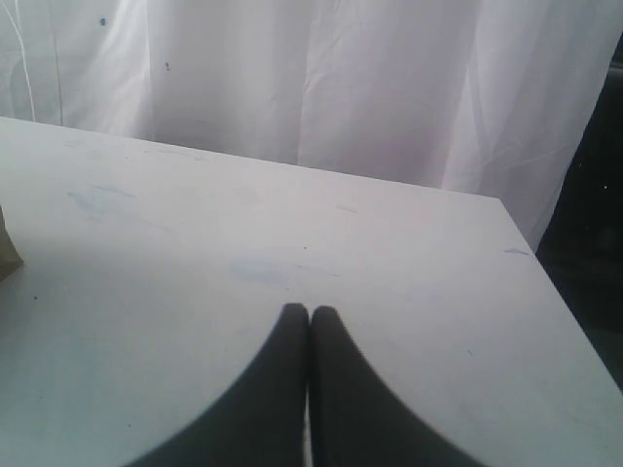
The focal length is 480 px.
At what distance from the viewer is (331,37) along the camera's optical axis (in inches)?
28.49

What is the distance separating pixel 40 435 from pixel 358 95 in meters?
0.61

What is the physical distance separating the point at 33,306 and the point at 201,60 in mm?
485

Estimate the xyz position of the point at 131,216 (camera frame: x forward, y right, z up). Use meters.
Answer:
(0.537, -0.199, -0.005)

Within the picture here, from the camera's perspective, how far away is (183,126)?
2.662ft

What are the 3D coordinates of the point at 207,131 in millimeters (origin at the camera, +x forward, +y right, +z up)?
(812, -173, 136)

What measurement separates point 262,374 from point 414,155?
0.75 m

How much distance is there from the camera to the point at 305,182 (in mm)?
680

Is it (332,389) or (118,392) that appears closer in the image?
(332,389)

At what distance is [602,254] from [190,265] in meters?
1.92

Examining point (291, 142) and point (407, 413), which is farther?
point (291, 142)

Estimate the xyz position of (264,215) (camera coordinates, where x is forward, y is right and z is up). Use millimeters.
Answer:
(578, -55, -4)

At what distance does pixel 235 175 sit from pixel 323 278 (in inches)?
10.03

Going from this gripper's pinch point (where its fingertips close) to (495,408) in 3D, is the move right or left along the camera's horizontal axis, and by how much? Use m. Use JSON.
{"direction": "right", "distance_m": 0.138}

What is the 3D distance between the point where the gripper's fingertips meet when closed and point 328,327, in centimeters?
1.9

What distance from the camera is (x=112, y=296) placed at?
1.366 ft

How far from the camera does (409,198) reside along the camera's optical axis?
67.6 cm

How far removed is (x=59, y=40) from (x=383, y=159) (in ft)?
1.84

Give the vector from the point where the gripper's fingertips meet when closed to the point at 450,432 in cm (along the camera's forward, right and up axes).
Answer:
(21.5, 9.7, -12.1)

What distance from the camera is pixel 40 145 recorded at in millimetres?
677

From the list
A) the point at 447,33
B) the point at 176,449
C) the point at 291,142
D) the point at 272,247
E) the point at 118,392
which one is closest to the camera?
the point at 176,449

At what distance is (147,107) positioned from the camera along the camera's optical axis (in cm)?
80.3

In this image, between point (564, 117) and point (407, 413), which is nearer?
point (407, 413)

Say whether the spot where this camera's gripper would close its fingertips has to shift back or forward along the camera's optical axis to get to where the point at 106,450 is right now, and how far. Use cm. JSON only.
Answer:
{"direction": "forward", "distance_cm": 17.3}

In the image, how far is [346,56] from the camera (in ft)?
2.41

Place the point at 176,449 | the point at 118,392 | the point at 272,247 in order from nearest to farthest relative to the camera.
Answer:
the point at 176,449
the point at 118,392
the point at 272,247

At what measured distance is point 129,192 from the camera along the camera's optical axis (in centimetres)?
58.7
